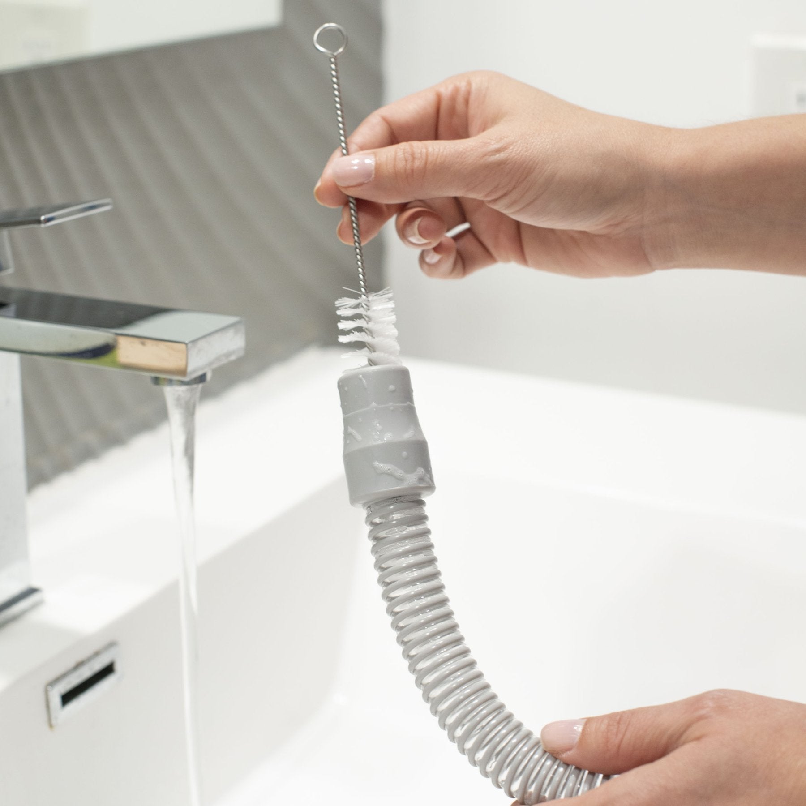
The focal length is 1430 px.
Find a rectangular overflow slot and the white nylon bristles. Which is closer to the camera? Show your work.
Rectangular overflow slot: at (82, 683), depth ≈ 56.1 cm
White nylon bristles: at (370, 326), depth ≈ 48.5 cm
Comparison: 48.5 < 56.1
Closer: white nylon bristles
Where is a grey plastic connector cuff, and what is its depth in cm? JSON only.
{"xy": [382, 435], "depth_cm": 46.7}
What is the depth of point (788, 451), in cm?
71.0
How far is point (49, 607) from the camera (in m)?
0.581
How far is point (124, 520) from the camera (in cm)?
66.7
